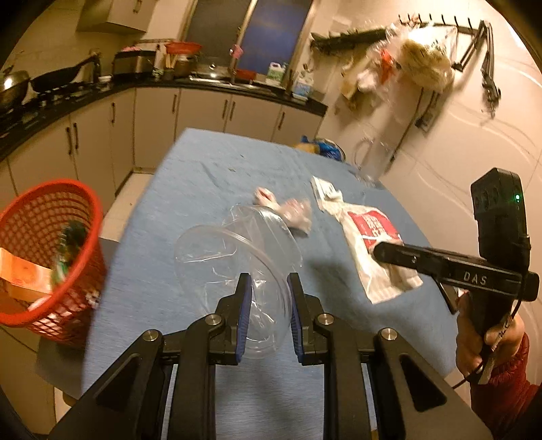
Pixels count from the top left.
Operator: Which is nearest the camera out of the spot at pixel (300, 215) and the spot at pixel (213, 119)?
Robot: the spot at pixel (300, 215)
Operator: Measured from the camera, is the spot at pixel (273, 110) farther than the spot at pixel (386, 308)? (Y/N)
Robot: Y
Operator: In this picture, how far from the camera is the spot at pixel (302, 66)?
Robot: 149.0 centimeters
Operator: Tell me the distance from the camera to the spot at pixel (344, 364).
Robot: 5.4 centimeters
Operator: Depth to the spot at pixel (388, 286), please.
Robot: 16.5 centimeters
